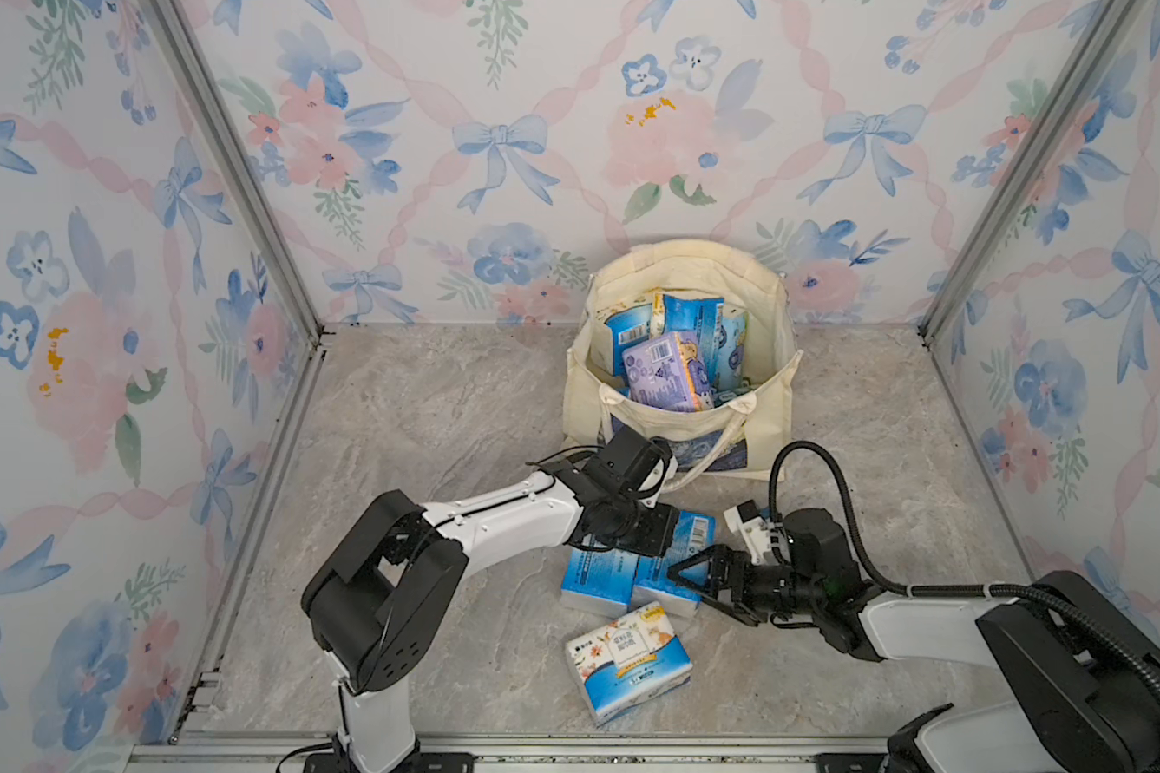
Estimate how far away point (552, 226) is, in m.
1.10
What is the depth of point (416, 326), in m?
1.25
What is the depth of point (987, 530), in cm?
97.5
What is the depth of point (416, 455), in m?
1.06
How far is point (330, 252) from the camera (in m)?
1.14
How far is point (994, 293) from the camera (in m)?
1.10
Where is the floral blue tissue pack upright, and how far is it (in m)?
(730, 324), 0.963 m
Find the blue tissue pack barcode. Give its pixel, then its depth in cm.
(681, 316), 90.4 cm
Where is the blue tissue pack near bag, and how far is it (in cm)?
(630, 327), 95.5 cm
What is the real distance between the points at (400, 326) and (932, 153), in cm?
95.7
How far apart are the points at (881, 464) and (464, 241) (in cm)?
79.4
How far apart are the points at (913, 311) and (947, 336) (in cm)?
7.9
